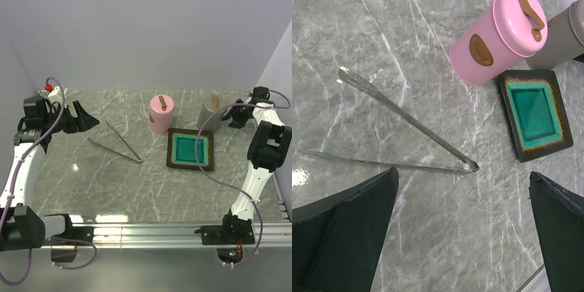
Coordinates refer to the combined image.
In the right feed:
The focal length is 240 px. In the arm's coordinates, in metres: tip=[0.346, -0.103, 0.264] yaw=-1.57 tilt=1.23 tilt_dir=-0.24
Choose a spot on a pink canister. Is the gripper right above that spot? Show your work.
Pink canister: at (498, 39)
Spot straight below the gripper: (374, 196)
Error right in the picture ≈ 0.127 m
Error up in the picture ≈ 0.241 m
Picture right, in the arm's axes = (cos(yaw), sin(yaw)) = (cos(-1.57), sin(-1.57)) = (0.001, -1.000)
Picture up, in the arm's axes = (-sin(yaw), cos(yaw)) = (1.000, 0.001)
Move = error right × picture right + error up × picture up = 0.127 × (0.001, -1.000) + 0.241 × (1.000, 0.001) = (0.241, -0.127) m
New position = tip + move = (0.346, -0.103) + (0.241, -0.127) = (0.587, -0.230) m
Length of the move = √(0.241² + (-0.127)²) = 0.272 m
Lined up (within 0.02 m)? 0.272 ≥ 0.02, so no
